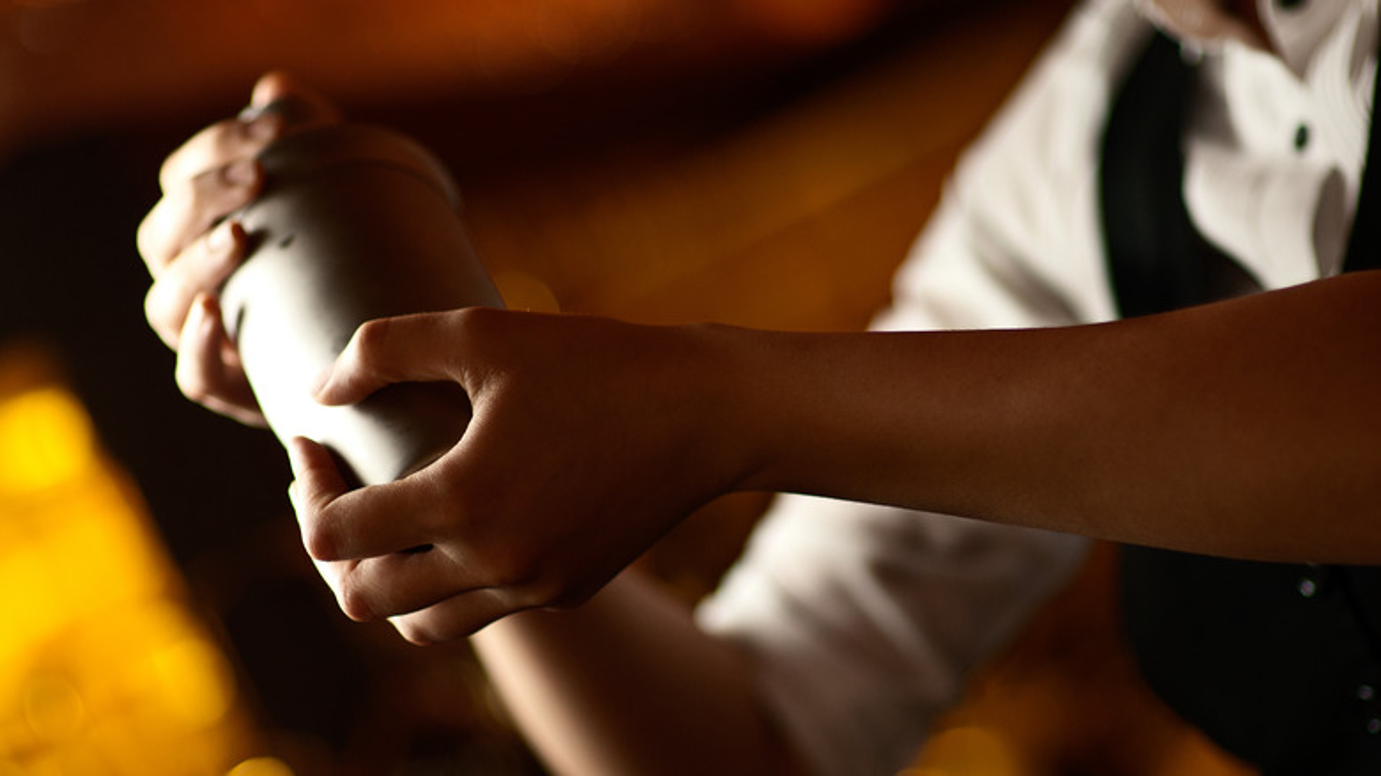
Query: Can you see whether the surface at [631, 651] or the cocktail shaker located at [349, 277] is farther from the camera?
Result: The farther one is the surface at [631, 651].
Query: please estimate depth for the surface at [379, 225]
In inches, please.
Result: Estimated at 22.1 inches.
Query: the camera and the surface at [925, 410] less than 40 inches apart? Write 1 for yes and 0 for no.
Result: 1
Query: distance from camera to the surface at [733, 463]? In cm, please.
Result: 53.0 centimeters, roughly.
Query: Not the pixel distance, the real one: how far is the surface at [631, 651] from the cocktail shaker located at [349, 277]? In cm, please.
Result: roughly 31.7 centimeters
